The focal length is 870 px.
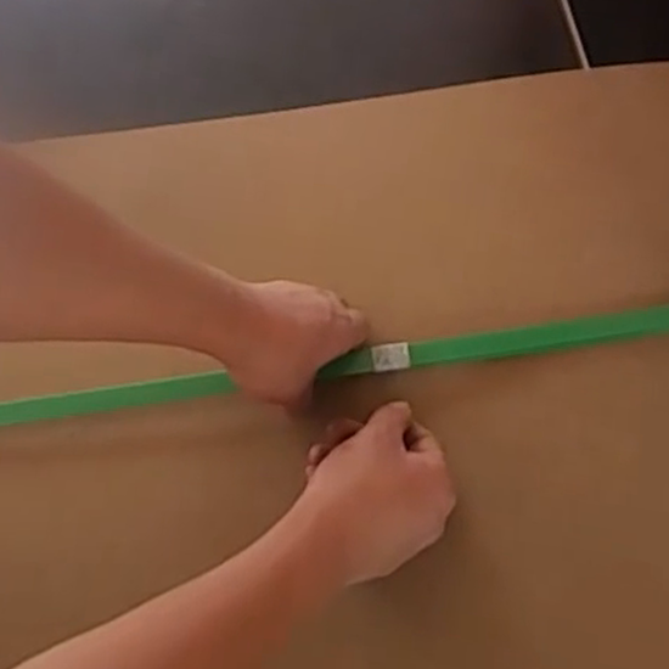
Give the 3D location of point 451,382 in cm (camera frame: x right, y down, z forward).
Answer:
(8.5, 3.1, 62.0)

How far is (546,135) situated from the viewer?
69.2 centimetres

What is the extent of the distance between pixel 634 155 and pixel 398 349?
0.851 ft

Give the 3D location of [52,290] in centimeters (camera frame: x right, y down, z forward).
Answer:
(-12.2, -2.2, 39.8)

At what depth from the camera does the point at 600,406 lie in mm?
619

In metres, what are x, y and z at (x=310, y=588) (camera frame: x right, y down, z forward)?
(-0.009, 0.127, 0.477)

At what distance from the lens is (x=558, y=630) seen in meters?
0.574

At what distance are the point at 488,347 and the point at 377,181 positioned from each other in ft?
0.545

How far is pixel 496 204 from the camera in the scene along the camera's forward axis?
0.674 metres

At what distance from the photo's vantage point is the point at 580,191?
2.204 feet

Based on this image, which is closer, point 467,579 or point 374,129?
point 467,579

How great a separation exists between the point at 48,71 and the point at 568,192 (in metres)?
0.462

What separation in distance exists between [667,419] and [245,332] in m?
0.313

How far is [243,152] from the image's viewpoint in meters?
0.707

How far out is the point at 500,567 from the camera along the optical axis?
1.940 feet

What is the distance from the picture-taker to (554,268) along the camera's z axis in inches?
25.36

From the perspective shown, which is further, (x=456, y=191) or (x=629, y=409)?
(x=456, y=191)

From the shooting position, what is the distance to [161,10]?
0.800m

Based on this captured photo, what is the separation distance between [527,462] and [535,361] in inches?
2.84

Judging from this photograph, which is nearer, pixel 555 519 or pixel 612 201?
pixel 555 519

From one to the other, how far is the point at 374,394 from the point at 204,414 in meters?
0.118
